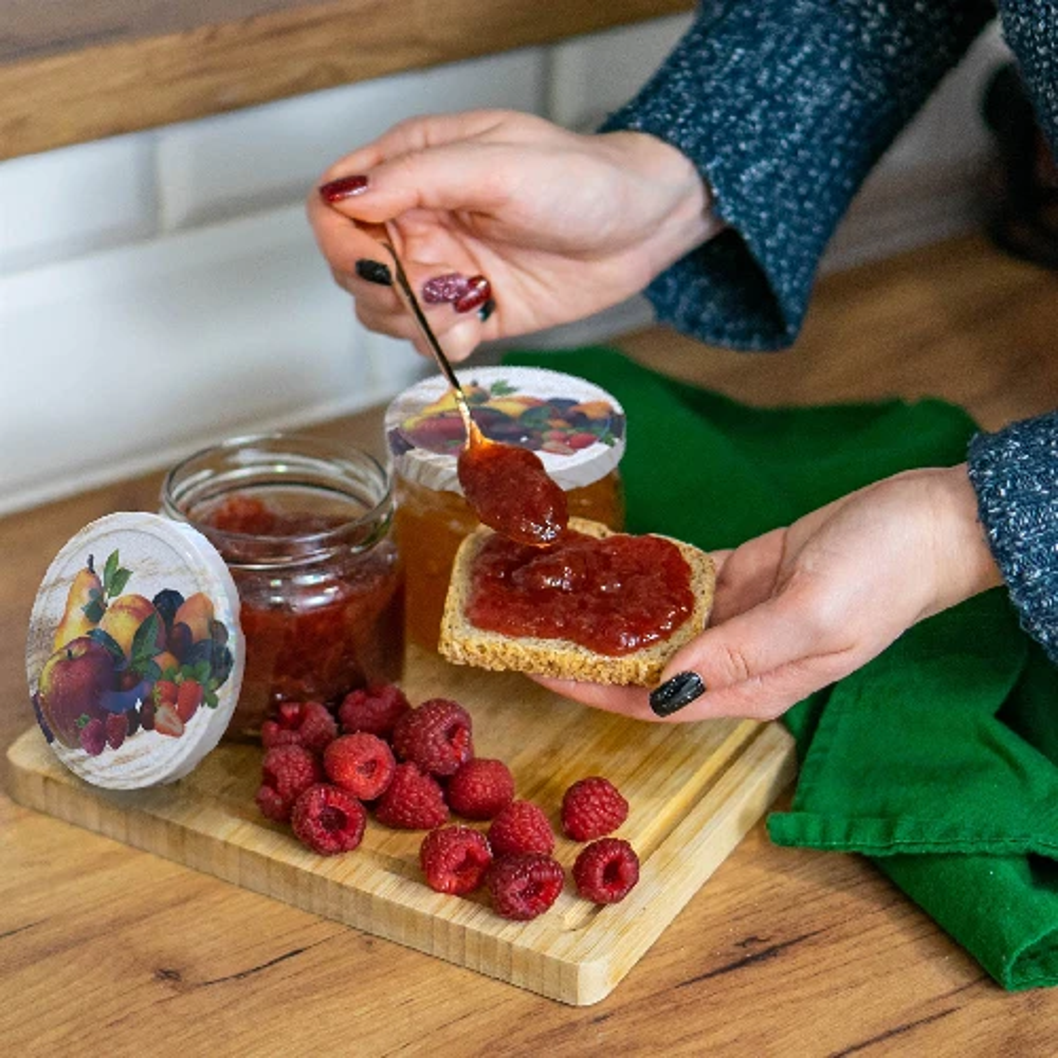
Is the jar lid with fruit pattern at (134, 650)'s width under 20 centimeters? Reply YES or NO.
YES
Quick question, how long is the jar filled with jam at (299, 566)? Roughly is fine.
Best guess, 9 centimeters.
The slice of toast length? Roughly is fine.
Roughly 8 centimeters at its longest.
